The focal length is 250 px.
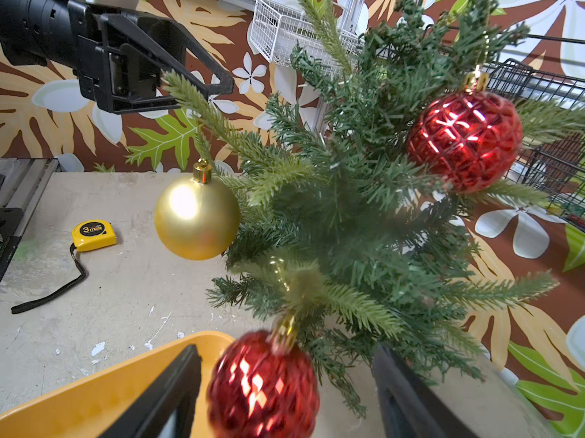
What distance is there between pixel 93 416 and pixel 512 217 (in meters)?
0.648

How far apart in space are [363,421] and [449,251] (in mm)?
270

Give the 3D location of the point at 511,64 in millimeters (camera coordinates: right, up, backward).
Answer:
(362, 239, -415)

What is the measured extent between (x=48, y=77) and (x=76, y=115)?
78 millimetres

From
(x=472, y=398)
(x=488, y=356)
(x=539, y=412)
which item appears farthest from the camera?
(x=488, y=356)

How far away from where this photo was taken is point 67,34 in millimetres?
198

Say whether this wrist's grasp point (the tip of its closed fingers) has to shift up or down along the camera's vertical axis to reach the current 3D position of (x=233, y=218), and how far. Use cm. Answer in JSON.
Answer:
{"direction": "up", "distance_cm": 5.1}

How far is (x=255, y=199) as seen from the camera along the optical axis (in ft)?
0.421

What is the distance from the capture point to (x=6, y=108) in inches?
19.65

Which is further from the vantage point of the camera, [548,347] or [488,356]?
[488,356]

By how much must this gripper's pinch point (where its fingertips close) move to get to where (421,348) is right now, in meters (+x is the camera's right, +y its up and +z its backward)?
(0.081, -0.024, -0.059)

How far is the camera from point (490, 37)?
0.451 feet

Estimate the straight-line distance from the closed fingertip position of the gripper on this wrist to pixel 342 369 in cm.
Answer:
10.6

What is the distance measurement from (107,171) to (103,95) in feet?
1.907

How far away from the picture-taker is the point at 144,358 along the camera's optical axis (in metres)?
0.265

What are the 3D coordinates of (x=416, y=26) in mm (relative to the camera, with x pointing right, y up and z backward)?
(85, 124, -171)

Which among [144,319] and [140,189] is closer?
[144,319]

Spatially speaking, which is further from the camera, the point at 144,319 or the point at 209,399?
the point at 144,319

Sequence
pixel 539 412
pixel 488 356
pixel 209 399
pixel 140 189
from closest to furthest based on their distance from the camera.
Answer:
pixel 209 399 < pixel 539 412 < pixel 488 356 < pixel 140 189

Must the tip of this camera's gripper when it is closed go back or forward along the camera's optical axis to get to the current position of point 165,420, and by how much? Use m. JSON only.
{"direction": "back", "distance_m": 0.024}

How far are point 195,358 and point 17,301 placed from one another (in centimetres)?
42.3

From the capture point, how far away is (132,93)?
0.204 metres

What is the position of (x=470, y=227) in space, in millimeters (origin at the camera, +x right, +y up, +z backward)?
(350, -16, -492)

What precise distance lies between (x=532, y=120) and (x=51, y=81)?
2.552ft

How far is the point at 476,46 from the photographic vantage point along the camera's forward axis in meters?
0.137

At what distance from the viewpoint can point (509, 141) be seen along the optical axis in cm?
12.6

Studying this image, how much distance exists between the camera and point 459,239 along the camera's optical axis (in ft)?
0.588
